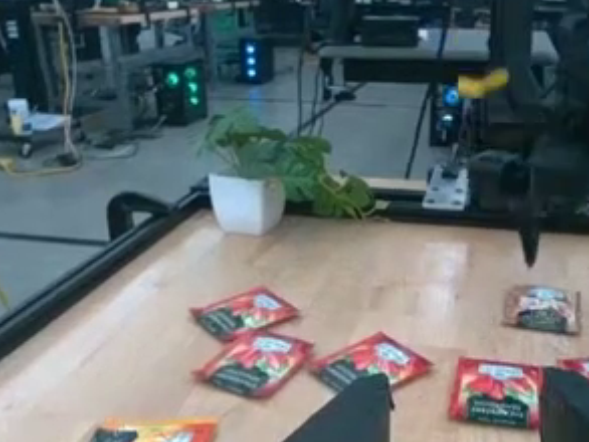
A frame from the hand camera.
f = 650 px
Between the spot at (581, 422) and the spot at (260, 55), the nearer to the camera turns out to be the spot at (581, 422).
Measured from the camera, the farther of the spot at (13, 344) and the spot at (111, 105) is the spot at (111, 105).
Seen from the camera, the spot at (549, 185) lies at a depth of 1.5 feet.
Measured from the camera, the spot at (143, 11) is 15.8 feet away.
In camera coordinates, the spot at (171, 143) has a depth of 16.8 feet.
